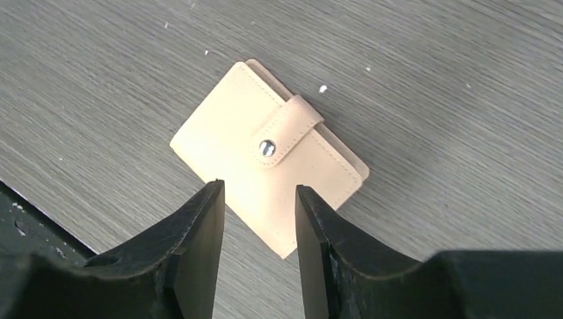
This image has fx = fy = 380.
camera range to point (264, 74):
23.5cm
camera range to point (333, 309):
7.1cm
camera range to point (80, 4):
25.9cm
camera range to point (84, 76):
26.5cm
camera range to point (487, 101):
21.6cm
camera range to point (91, 33):
26.0cm
point-to-point distance point (80, 4)–point (333, 309):
28.0cm
